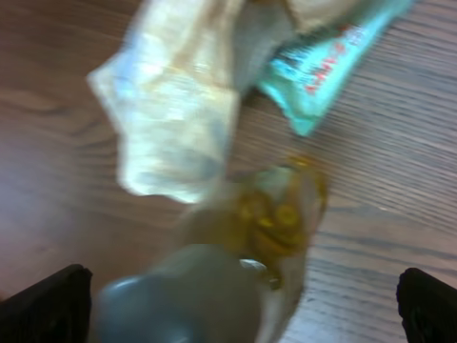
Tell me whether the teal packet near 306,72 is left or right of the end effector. I'd say right.
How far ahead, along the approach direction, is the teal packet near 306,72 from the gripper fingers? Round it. 4 in or so.
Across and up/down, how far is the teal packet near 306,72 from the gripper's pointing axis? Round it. It's 1 in to the right and 2 in up in the gripper's frame.
